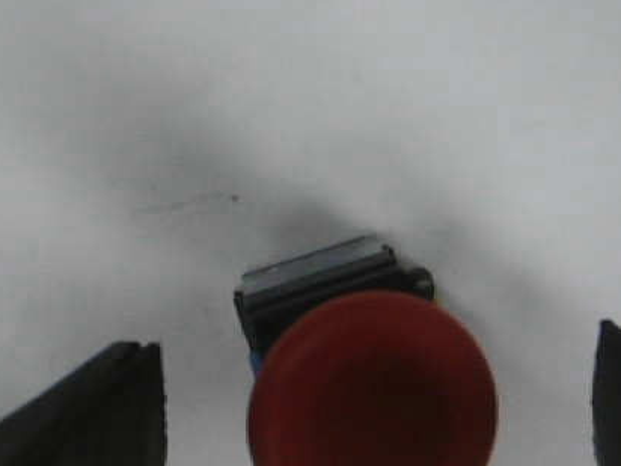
The surface at x=26, y=107 and the surface at x=216, y=14 sit about 0.048 m from each other.
The z-distance from the camera to the surface at x=216, y=14 is 0.177 m.
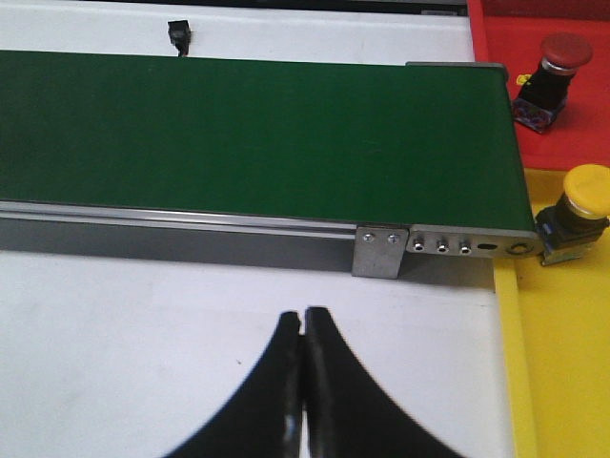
The surface at x=575, y=421 and the surface at x=291, y=119 sit about 0.267 m from each other.
The z-distance from the camera to the surface at x=575, y=421 is 0.287 m.
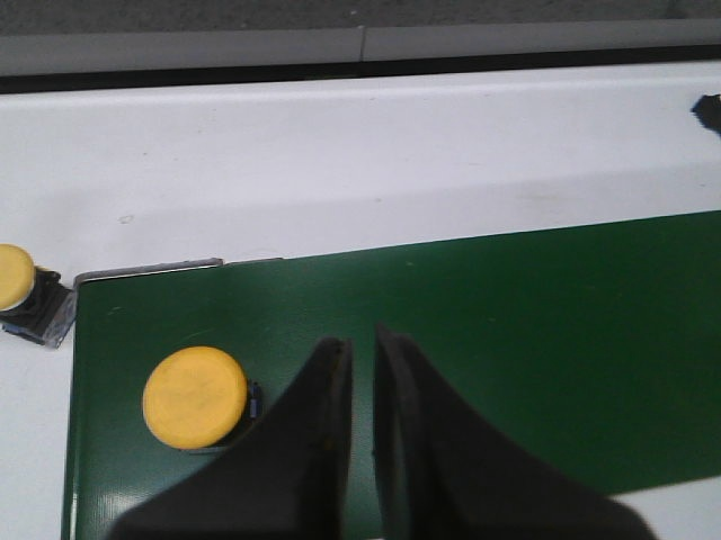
The surface at x=217, y=371 and the surface at x=592, y=421 sit about 0.194 m from each other.
The z-distance from the camera to the surface at x=78, y=505 is 0.258 m.
